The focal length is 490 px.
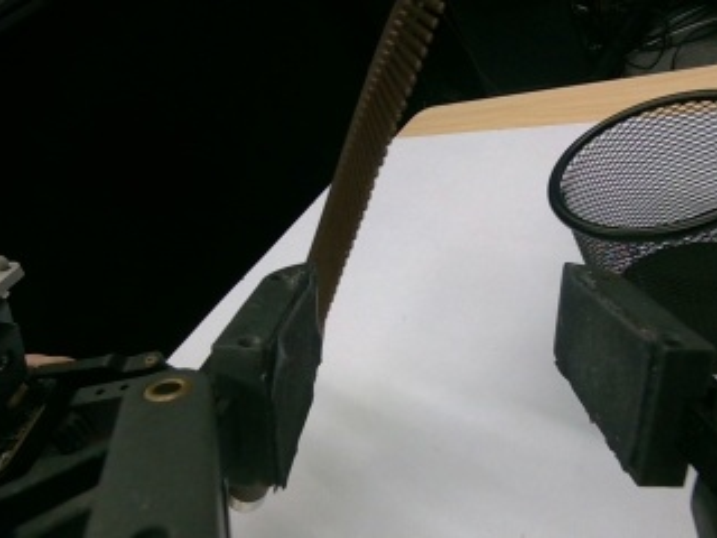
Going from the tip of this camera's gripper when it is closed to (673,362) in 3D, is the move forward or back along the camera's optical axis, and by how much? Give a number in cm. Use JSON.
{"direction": "back", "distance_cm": 4.7}

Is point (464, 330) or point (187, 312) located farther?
point (187, 312)

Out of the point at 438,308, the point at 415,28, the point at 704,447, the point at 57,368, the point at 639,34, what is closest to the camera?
the point at 704,447

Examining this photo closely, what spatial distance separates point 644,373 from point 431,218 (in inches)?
14.42

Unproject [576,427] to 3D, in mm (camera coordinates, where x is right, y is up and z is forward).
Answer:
(107, -77, 230)

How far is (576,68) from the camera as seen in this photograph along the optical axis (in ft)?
4.864

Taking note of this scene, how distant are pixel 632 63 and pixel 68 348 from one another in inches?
72.24

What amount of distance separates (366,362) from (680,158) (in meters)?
0.228

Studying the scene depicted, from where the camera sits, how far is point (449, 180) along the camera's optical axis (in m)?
0.455

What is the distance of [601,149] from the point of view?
0.728ft

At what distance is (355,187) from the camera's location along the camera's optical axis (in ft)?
0.446

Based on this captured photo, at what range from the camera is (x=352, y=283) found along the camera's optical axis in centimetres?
42.3

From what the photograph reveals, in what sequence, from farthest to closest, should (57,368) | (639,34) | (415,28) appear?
1. (639,34)
2. (57,368)
3. (415,28)

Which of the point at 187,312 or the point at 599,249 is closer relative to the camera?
the point at 599,249

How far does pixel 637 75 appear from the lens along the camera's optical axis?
1.503 m

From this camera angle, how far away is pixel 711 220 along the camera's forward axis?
15.2 cm

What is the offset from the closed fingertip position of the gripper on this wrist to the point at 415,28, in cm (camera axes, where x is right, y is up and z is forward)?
(-0.4, 6.4, 0.5)

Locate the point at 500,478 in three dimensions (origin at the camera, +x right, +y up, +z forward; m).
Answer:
(0.070, -0.103, 0.235)

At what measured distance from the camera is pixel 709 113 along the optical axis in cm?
19.4

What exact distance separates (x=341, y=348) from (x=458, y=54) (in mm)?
1353

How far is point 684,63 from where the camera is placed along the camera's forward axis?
1.409 metres

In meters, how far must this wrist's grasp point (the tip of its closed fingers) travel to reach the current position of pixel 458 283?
0.244

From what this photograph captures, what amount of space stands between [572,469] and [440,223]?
24.0 centimetres

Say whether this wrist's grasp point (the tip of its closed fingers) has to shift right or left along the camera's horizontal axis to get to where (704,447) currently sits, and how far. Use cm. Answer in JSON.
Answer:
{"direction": "right", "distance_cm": 2.9}

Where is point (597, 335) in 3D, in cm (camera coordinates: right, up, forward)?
(4.1, -1.1, 8.1)

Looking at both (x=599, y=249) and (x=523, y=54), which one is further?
(x=523, y=54)

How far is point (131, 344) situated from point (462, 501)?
3.651ft
